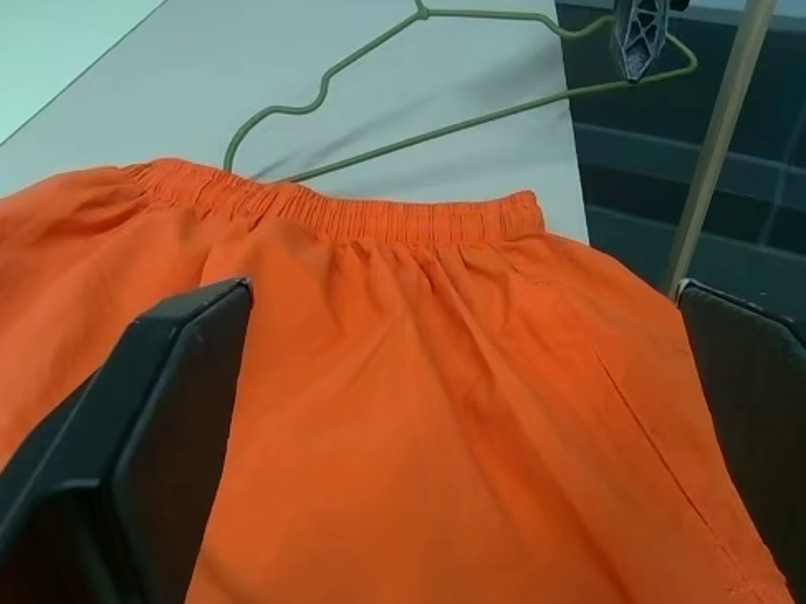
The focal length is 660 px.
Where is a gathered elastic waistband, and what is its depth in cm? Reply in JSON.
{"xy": [184, 184], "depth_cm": 34.7}
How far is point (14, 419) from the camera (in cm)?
23.2
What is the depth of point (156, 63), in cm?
53.0
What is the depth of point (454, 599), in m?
0.18
